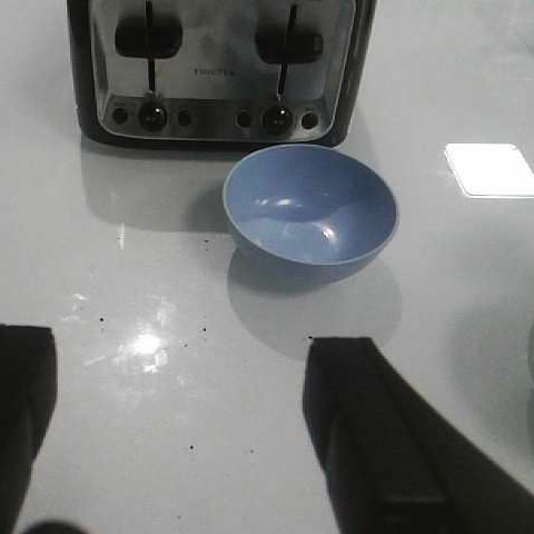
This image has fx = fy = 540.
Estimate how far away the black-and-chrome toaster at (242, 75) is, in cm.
47.6
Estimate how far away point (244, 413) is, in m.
0.366
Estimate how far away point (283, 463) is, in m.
0.344
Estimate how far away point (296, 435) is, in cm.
35.6
